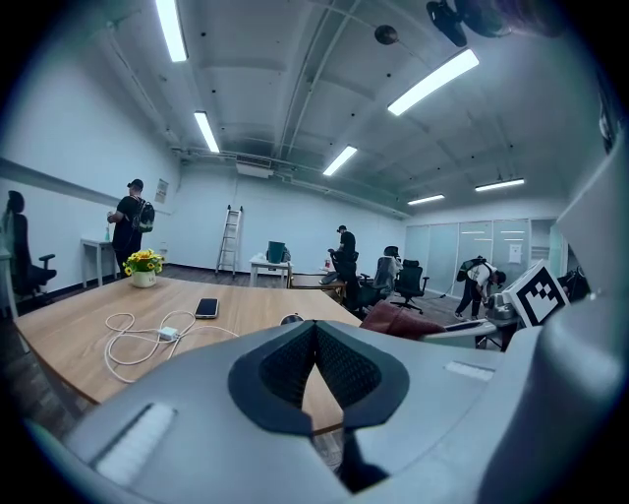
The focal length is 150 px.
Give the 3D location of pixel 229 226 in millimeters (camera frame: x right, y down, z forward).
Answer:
(-2311, -618, 3748)

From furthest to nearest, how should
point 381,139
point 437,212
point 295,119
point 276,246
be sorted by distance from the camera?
point 437,212, point 381,139, point 295,119, point 276,246

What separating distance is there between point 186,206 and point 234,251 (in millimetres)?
1927

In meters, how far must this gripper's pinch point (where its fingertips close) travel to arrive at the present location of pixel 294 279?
1.578

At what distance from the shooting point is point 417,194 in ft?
16.428

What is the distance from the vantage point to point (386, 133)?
2.628m

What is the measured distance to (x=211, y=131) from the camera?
1860 millimetres

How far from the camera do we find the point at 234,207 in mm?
3786

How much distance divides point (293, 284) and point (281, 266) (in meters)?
0.460

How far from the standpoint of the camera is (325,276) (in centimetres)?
177.1

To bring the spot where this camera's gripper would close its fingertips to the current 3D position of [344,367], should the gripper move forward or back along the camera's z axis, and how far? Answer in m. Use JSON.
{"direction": "back", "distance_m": 0.038}

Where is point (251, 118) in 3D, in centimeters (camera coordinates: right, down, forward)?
(-127.5, -267.5, 231.7)

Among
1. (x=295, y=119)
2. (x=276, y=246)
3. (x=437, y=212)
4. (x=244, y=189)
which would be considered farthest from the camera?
(x=437, y=212)

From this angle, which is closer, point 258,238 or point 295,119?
point 295,119

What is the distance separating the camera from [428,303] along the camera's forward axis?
303.7cm

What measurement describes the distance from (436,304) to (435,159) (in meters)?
3.840

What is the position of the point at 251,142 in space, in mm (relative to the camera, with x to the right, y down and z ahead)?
(-1565, -2690, 3092)

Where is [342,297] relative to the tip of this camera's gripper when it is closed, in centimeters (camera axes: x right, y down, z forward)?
(36.8, 57.6, 174.4)

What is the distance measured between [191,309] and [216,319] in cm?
12.6

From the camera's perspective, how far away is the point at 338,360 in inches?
3.01

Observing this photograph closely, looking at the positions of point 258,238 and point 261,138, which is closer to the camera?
point 261,138

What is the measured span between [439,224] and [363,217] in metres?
2.850

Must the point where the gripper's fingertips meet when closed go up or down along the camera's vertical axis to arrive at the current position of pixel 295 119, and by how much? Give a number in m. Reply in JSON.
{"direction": "up", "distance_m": 2.733}

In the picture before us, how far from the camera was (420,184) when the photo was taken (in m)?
4.176

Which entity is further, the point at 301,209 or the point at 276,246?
the point at 301,209

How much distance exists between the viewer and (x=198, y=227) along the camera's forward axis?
3424 mm

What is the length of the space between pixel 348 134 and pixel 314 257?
343.2cm
